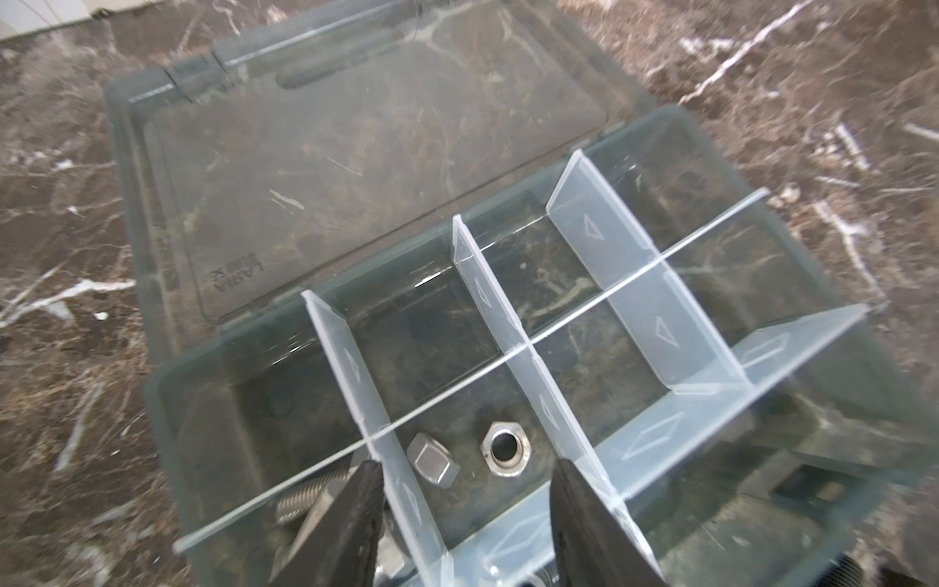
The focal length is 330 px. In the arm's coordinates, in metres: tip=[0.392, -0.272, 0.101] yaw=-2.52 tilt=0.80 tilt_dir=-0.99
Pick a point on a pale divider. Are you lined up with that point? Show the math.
Pale divider: pixel (406, 504)
Going straight down, the gripper lands at: (458, 447)
Gap right in the picture ≈ -0.022 m
Gap up in the picture ≈ -0.015 m
Picture right, in the arm's axes = (cos(yaw), sin(yaw)) = (cos(-2.52), sin(-2.52)) = (-0.813, -0.582)
Picture up, in the arm's axes = (-sin(yaw), cos(yaw)) = (0.582, -0.813)
Move = gap right * picture right + gap up * picture up = -0.022 * (-0.813, -0.582) + (-0.015) * (0.582, -0.813) = (0.009, 0.025) m
Goal = tip + move = (0.392, -0.272) + (0.009, 0.025) = (0.401, -0.247) m
Distance to move = sqrt(0.009^2 + 0.025^2) = 0.027 m
Lined up (within 0.02 m)? 0.027 >= 0.02, so no
